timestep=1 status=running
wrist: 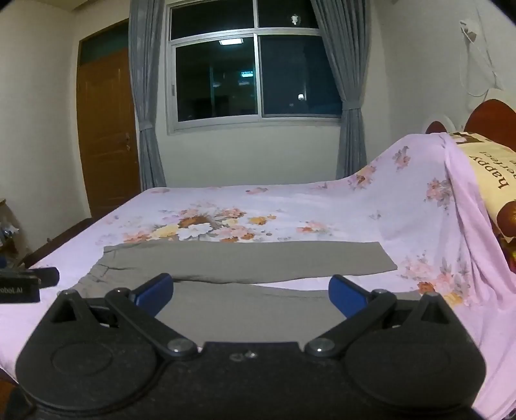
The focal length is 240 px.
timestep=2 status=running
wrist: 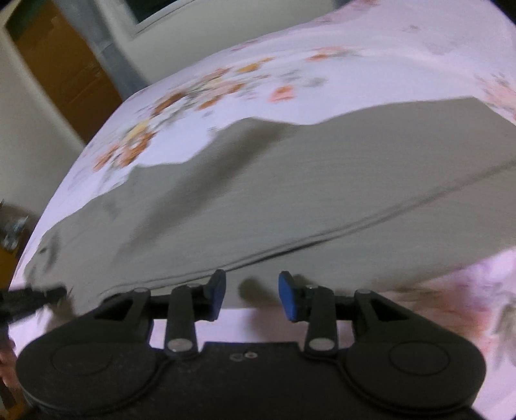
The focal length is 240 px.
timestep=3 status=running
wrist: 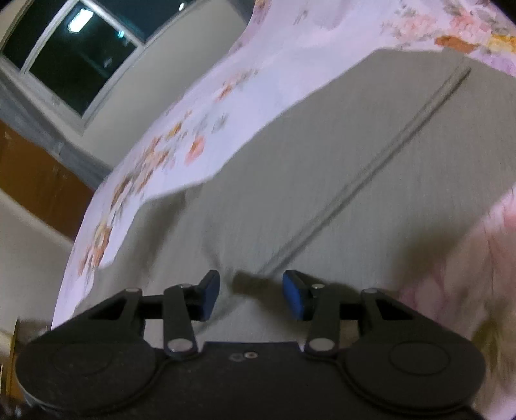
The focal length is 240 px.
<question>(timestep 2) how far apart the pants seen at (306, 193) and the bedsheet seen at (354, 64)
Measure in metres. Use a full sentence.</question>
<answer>The direct distance between the pants seen at (306, 193) and the bedsheet seen at (354, 64) works out to 0.34 m.</answer>
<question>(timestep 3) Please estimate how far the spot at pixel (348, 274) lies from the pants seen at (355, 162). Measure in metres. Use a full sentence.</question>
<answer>The vector from the spot at pixel (348, 274) to the pants seen at (355, 162) has a length of 0.08 m.</answer>
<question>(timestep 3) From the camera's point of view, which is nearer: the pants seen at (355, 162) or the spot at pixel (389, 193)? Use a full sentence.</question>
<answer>Of the pants seen at (355, 162) and the spot at pixel (389, 193), nearest the camera position is the spot at pixel (389, 193).</answer>
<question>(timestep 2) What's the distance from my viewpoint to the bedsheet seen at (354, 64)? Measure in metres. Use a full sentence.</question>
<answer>Relative to the camera, the bedsheet seen at (354, 64) sits at a depth of 0.36 m.</answer>
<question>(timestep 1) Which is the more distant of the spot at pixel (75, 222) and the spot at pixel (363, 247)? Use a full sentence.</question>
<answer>As for the spot at pixel (75, 222) and the spot at pixel (363, 247), the farther away is the spot at pixel (75, 222).</answer>
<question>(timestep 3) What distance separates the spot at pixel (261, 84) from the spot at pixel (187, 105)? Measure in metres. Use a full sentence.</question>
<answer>Taking depth into account, the spot at pixel (261, 84) and the spot at pixel (187, 105) are 0.43 m apart.</answer>
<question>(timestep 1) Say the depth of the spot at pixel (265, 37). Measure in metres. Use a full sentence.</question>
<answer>In camera coordinates, the spot at pixel (265, 37) has a depth of 1.80 m.</answer>
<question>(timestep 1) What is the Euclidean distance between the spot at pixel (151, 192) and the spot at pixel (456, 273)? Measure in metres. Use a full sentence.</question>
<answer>The real-world distance between the spot at pixel (151, 192) and the spot at pixel (456, 273) is approximately 1.63 m.</answer>
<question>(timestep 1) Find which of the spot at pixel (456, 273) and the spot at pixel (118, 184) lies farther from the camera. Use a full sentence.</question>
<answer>As for the spot at pixel (456, 273) and the spot at pixel (118, 184), the farther away is the spot at pixel (118, 184).</answer>
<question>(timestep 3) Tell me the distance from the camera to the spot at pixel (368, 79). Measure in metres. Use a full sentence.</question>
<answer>Seen from the camera, the spot at pixel (368, 79) lies at a depth of 0.19 m.</answer>
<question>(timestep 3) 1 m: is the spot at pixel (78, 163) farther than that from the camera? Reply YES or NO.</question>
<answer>YES</answer>
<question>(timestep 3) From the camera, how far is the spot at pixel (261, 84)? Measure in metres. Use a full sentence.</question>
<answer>The spot at pixel (261, 84) lies at roughly 0.36 m from the camera.</answer>
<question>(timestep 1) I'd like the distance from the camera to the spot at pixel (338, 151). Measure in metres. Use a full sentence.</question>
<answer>Seen from the camera, the spot at pixel (338, 151) lies at a depth of 2.07 m.</answer>
